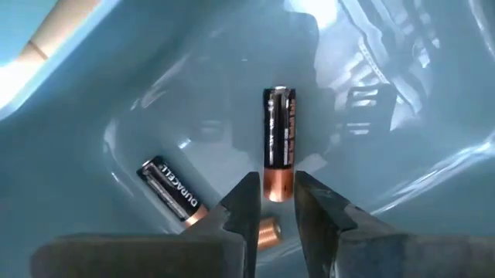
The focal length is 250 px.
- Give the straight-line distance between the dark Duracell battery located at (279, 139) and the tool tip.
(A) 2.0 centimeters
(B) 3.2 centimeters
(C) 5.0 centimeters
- (A) 2.0 centimeters
